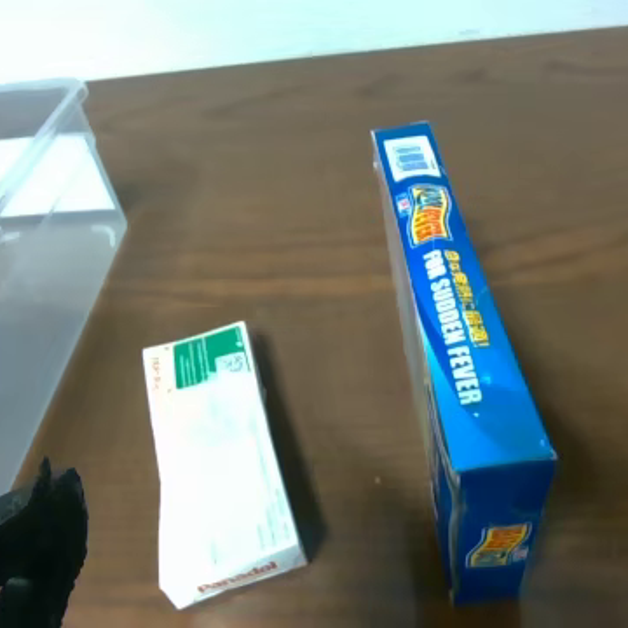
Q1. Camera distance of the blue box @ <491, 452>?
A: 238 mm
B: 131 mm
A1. B

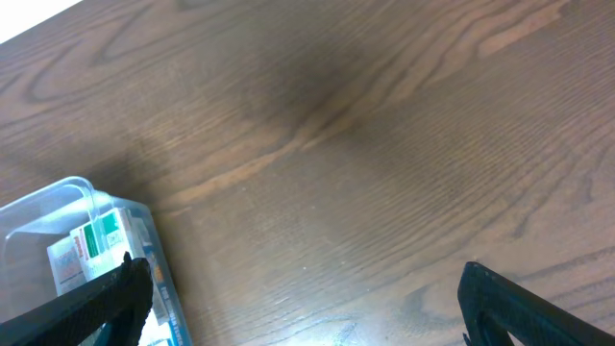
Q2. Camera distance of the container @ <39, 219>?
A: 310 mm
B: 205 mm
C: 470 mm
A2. A

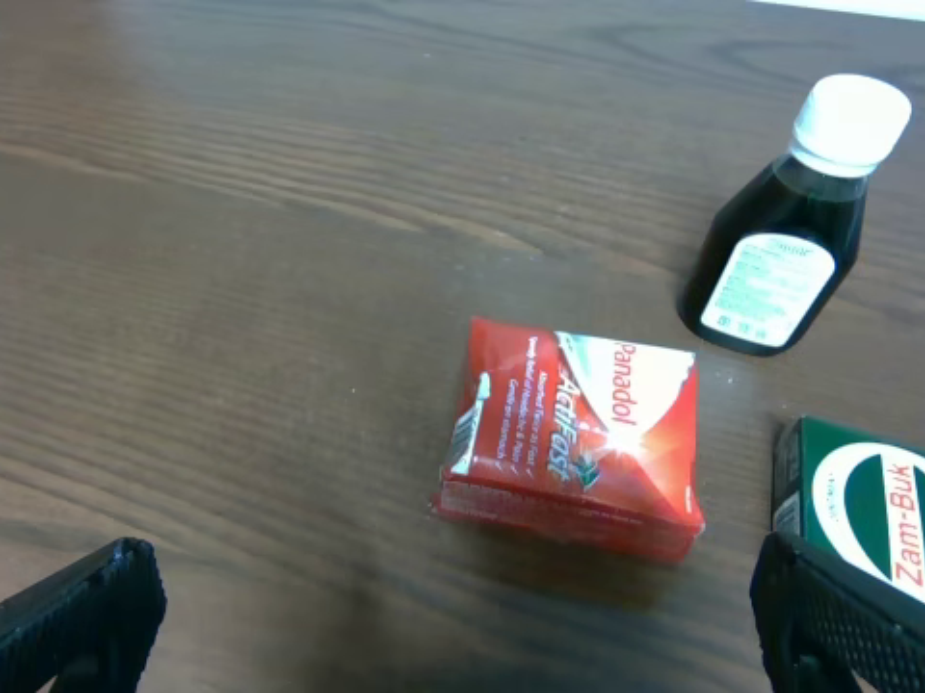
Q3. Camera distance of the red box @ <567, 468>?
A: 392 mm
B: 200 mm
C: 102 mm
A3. B

